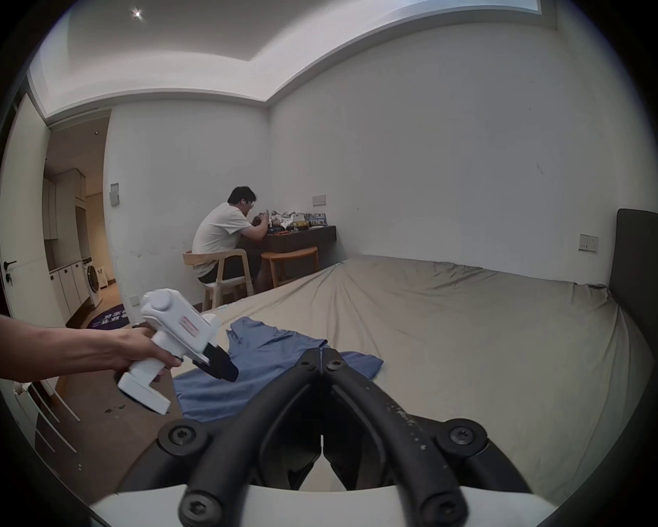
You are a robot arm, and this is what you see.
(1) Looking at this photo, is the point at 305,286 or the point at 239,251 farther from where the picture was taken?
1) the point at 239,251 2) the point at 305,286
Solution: 1
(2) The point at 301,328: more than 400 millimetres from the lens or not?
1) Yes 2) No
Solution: 1
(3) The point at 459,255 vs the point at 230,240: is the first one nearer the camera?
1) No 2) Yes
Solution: 2
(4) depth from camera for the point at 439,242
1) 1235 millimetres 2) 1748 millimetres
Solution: 1
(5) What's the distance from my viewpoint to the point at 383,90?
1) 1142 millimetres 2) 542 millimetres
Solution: 1
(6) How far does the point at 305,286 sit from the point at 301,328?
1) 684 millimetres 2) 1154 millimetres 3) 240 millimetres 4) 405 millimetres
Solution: 4
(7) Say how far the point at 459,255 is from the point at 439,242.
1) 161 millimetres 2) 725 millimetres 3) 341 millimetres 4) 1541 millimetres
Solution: 1
